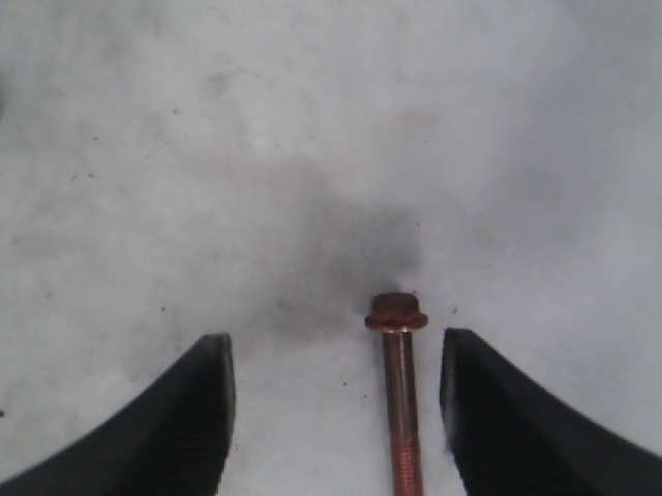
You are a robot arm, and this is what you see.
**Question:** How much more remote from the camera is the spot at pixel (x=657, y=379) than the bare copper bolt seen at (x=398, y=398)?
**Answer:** around 34 millimeters

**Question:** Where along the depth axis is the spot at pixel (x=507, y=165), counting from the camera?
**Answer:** around 206 millimeters

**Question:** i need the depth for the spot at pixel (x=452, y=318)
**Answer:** around 197 millimeters

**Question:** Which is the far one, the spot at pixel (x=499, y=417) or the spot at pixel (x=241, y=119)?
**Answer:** the spot at pixel (x=241, y=119)

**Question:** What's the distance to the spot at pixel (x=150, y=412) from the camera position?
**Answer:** around 82 millimeters

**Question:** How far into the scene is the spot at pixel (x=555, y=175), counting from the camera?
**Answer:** around 210 millimeters

